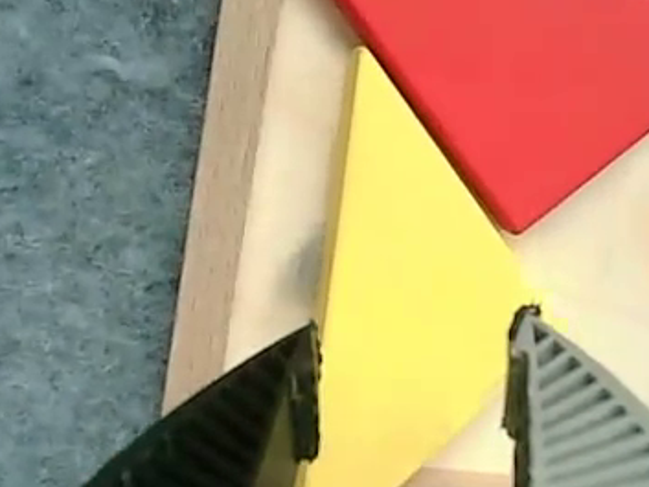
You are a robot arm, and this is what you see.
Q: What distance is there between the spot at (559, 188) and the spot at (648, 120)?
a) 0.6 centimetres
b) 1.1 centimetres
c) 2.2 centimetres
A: c) 2.2 centimetres
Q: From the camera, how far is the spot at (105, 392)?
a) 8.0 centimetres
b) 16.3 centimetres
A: b) 16.3 centimetres
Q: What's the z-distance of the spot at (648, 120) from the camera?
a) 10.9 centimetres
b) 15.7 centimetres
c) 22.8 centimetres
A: b) 15.7 centimetres
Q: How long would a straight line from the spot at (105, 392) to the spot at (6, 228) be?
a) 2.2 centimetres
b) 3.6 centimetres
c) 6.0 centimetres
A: b) 3.6 centimetres
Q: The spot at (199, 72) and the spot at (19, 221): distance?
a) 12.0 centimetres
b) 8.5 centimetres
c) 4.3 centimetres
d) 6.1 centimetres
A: c) 4.3 centimetres
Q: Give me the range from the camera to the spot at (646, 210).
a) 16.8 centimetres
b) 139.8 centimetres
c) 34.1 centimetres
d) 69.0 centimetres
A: a) 16.8 centimetres
